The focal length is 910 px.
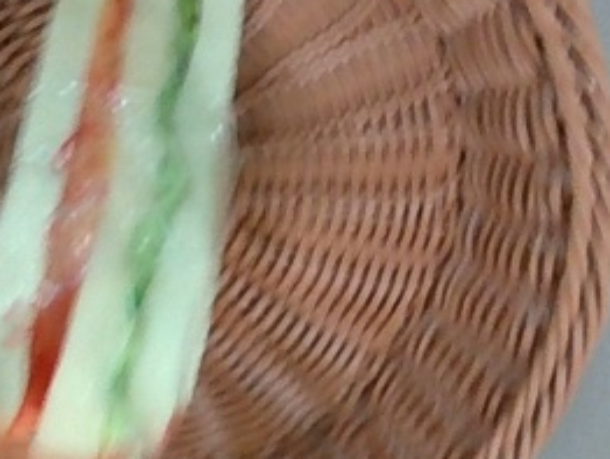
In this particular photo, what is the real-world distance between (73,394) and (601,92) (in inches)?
5.96

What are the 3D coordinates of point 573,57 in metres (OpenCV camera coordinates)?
(0.070, -0.045, 0.234)

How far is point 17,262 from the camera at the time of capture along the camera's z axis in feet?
0.711

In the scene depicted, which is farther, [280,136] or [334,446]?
[334,446]

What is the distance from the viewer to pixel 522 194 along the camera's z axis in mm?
261

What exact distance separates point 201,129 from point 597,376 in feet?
0.557

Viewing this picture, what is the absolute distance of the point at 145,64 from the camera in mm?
231

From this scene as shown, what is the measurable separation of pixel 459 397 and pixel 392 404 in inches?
1.05

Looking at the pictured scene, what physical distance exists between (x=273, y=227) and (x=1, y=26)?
106 mm

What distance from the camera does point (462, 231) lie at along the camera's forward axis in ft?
0.947

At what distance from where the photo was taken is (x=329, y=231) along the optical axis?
0.289 metres

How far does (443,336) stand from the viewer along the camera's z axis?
11.50 inches

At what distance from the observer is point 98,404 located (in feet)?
0.696

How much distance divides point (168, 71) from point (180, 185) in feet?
0.100

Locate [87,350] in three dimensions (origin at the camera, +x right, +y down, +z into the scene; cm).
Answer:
(-5.1, 2.8, 21.4)

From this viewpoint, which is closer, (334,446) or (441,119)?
(441,119)

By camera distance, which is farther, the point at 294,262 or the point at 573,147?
the point at 294,262

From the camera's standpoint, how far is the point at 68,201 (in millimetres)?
220

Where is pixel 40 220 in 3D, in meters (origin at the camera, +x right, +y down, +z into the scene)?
(-0.064, -0.002, 0.219)

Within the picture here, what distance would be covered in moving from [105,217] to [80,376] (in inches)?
1.49

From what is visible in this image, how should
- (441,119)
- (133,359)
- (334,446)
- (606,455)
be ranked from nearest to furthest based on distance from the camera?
(133,359) < (441,119) < (334,446) < (606,455)

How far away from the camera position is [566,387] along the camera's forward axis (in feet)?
0.859

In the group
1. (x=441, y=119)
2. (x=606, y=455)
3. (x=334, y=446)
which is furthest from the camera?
(x=606, y=455)
